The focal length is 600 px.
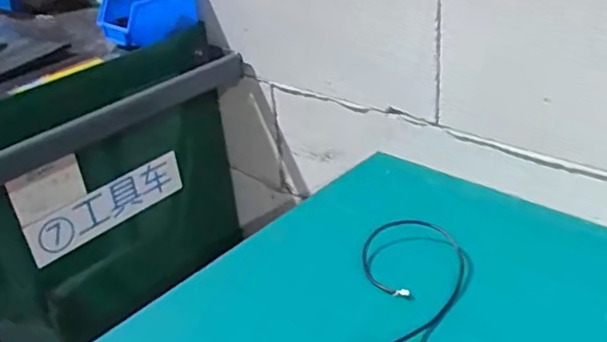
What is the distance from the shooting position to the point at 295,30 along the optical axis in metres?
0.814

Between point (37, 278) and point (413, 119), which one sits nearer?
point (413, 119)

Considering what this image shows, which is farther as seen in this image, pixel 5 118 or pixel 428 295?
pixel 5 118

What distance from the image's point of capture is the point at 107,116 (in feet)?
2.500

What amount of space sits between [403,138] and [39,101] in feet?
1.522

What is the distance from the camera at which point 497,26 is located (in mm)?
625

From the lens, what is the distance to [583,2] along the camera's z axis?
0.556 metres

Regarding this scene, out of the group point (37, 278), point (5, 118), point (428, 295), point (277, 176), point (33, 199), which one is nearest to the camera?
point (428, 295)

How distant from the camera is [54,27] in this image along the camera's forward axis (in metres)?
0.993

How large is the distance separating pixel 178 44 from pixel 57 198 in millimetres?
288

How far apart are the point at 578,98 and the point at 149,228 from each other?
95.8 cm

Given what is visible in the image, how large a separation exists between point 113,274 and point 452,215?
90.5 cm

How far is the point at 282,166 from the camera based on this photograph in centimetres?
97.5

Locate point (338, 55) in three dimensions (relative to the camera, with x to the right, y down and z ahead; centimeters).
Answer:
(4.6, -15.2, 78.9)

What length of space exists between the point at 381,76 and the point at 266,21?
0.200 meters

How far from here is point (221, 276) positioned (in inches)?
25.47

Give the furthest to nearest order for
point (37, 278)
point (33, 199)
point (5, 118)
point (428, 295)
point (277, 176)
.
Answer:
1. point (37, 278)
2. point (277, 176)
3. point (33, 199)
4. point (5, 118)
5. point (428, 295)

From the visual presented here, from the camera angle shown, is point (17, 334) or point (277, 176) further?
point (17, 334)

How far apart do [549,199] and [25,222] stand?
0.671 m

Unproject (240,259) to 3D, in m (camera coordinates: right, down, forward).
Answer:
(-0.070, 0.098, 0.655)

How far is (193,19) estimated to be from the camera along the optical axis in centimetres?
91.8

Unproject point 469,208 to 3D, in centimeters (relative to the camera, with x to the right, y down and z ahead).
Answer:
(17.8, 4.0, 64.9)

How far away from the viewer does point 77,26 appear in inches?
38.35
